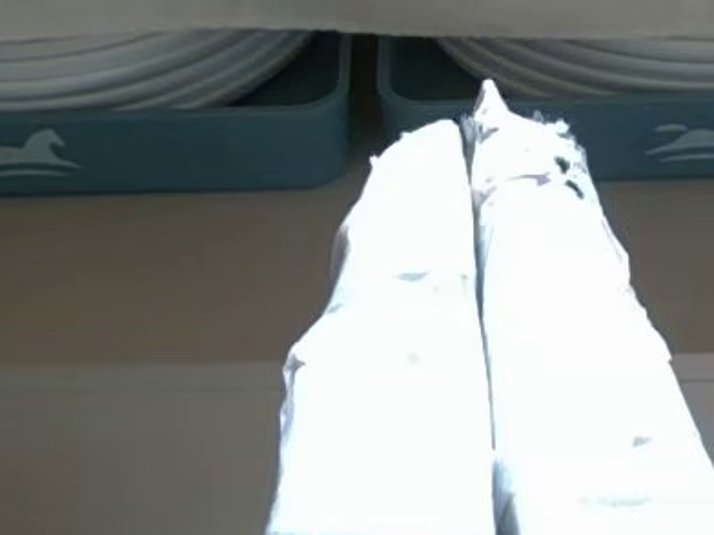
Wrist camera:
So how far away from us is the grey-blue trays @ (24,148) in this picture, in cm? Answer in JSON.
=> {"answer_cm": 44.0}
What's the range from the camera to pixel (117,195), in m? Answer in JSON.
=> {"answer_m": 0.454}
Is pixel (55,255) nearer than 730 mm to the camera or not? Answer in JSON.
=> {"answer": true}
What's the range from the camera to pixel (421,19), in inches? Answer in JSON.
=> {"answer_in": 15.5}
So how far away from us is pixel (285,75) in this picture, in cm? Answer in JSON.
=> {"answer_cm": 44.0}
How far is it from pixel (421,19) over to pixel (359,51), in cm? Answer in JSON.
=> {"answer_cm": 6.3}
